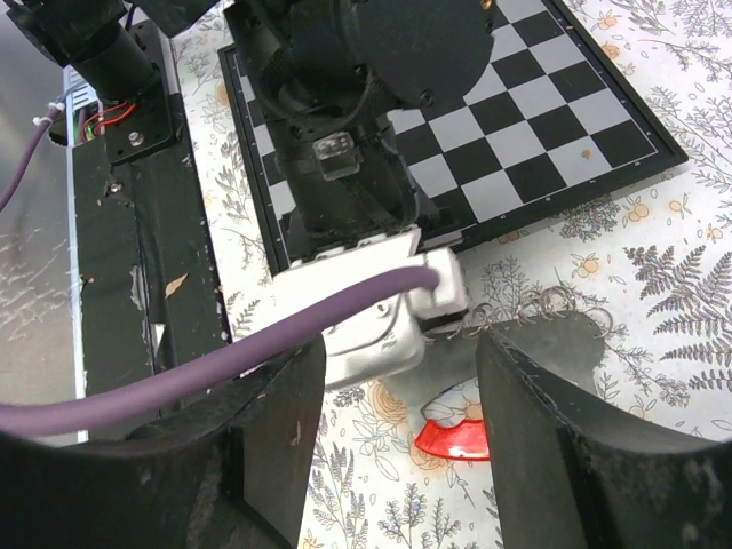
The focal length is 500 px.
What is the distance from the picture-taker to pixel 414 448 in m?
0.32

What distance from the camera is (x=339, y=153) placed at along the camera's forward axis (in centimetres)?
21.7

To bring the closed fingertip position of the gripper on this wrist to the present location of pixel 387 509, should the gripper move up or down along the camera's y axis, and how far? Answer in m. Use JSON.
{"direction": "down", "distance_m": 0.130}

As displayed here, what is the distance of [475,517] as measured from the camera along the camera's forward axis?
0.975 feet

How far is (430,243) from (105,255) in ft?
1.13

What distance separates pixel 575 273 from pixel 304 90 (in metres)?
0.23

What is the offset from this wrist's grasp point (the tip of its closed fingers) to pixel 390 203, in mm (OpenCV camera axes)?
(2, -54, 85)

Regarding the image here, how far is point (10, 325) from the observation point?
451mm

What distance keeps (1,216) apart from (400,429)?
1.489ft

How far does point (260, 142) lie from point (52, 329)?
0.782 ft

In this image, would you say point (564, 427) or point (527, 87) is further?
point (527, 87)

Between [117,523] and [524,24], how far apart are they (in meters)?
0.48

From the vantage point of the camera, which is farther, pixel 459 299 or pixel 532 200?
pixel 532 200

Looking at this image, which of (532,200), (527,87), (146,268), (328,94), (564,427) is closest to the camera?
(564,427)

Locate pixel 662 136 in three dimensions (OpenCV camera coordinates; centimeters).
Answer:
(22.0, -10.2, 35.0)

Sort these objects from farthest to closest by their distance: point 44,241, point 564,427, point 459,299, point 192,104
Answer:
point 192,104
point 44,241
point 459,299
point 564,427

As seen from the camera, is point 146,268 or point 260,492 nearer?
point 260,492

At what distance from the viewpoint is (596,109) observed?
0.38 metres

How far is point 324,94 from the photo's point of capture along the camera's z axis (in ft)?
0.70

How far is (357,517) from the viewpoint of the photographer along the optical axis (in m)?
0.32

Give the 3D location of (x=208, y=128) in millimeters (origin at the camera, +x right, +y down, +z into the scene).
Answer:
(-154, -143, 499)

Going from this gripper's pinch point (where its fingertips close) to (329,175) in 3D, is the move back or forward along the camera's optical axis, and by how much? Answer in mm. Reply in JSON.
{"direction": "forward", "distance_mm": 72}

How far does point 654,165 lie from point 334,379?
0.985 ft

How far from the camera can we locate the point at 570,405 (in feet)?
0.28

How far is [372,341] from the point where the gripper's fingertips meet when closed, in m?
0.03

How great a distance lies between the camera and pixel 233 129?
19.28 inches

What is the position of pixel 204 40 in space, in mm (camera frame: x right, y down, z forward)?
(-177, -258, 560)
